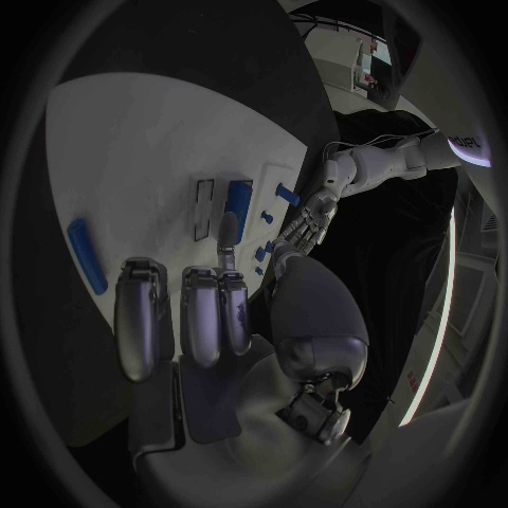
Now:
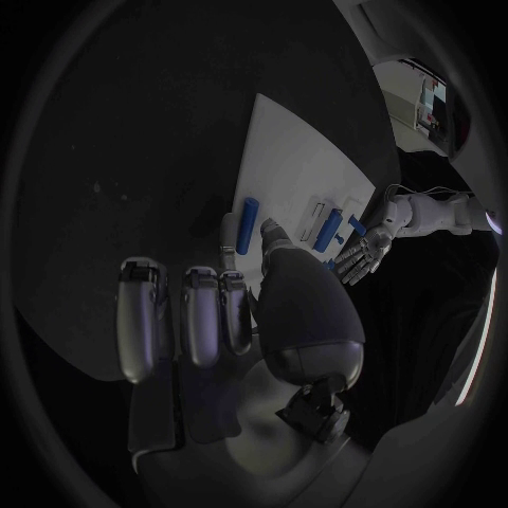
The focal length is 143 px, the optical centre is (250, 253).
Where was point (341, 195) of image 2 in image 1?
[252, 162]
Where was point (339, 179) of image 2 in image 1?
[240, 140]
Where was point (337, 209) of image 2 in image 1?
[243, 180]
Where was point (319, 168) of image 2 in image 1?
[191, 132]
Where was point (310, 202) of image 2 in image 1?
[193, 184]
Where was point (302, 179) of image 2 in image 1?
[161, 157]
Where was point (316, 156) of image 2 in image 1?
[179, 115]
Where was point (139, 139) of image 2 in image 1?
out of view
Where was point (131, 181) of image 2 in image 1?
out of view
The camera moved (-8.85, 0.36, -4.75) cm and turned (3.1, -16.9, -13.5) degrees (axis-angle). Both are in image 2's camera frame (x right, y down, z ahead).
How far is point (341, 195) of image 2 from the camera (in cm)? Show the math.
Same point in image 1: (252, 162)
Lens distortion: too large to triangulate
Depth ≈ 22.1 cm
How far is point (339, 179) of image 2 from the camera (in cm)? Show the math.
Same point in image 1: (240, 140)
Lens distortion: too large to triangulate
Depth ≈ 19.4 cm
